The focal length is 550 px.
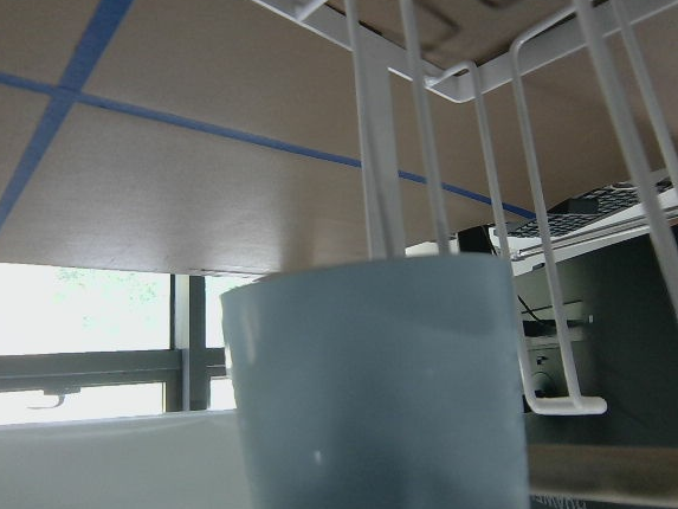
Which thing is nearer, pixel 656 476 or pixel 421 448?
pixel 421 448

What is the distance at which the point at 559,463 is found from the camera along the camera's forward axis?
14.7 centimetres

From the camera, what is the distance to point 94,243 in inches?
20.71

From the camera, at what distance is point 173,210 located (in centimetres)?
44.1

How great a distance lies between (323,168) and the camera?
1.233 ft

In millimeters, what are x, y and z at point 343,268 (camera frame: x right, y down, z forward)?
(1, 2, 93)

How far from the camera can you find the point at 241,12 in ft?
0.692

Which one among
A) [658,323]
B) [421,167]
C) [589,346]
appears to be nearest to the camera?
[421,167]

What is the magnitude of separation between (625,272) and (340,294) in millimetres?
526

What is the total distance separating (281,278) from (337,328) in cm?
1.3

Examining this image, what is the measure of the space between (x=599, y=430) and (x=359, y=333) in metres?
0.560

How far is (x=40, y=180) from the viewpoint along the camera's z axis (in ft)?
1.196

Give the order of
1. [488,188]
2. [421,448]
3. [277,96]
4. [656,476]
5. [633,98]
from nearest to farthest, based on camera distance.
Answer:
1. [421,448]
2. [656,476]
3. [277,96]
4. [633,98]
5. [488,188]

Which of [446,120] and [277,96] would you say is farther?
[446,120]

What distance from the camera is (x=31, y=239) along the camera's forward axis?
0.498 meters

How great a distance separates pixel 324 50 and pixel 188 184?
0.182 metres

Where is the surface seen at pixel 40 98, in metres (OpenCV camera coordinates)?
(-0.143, -0.075, 0.263)

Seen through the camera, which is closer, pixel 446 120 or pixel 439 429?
pixel 439 429

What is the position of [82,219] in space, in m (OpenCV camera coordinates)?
(-0.210, -0.029, 0.450)

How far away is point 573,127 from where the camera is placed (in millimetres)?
336

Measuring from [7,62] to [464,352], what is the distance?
235mm

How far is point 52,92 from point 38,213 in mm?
202

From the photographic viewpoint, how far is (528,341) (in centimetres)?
68.7
